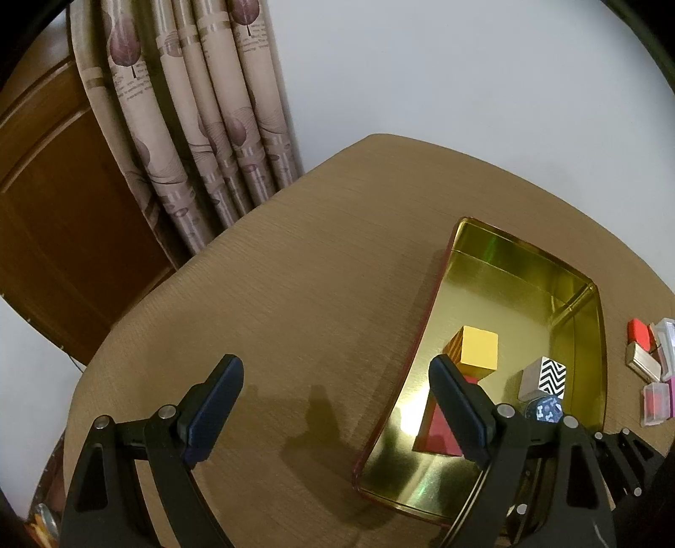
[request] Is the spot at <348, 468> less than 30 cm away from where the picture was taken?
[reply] yes
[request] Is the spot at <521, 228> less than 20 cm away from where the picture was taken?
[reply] no
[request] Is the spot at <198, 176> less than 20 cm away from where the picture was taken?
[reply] no
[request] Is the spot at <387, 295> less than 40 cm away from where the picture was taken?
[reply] yes
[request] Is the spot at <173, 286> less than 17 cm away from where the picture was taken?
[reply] no
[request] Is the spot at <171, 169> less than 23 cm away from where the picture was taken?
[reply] no
